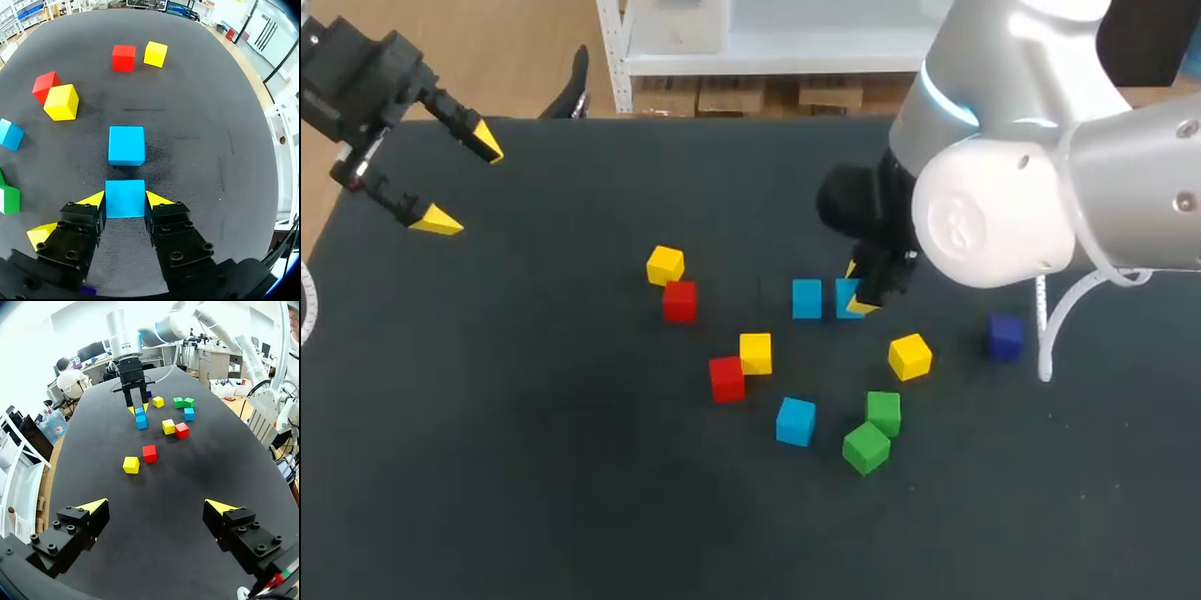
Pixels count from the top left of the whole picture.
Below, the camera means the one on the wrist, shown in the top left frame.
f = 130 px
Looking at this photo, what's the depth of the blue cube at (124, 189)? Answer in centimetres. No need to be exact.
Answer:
The camera is 9 cm from the blue cube at (124, 189).
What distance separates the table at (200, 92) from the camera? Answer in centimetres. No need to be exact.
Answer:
I'd estimate 18 cm.
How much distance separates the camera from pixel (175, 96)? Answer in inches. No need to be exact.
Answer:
Around 7 in.
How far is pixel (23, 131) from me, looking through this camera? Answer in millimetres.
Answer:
It's 112 mm away.
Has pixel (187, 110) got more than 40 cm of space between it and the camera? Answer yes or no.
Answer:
No.
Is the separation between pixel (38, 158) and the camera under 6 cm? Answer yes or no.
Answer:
No.
